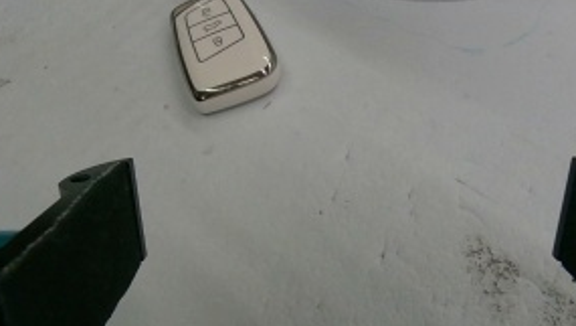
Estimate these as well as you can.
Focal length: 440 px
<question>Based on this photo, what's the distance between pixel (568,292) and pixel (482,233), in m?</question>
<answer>My estimate is 0.031 m.</answer>
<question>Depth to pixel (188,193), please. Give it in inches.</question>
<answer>Close to 6.6 in.</answer>
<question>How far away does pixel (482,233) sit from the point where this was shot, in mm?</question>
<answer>Maybe 152 mm.</answer>
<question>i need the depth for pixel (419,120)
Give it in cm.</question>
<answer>I'd say 18.0 cm.</answer>
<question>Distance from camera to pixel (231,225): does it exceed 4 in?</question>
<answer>yes</answer>
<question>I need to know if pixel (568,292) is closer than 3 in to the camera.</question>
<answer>no</answer>
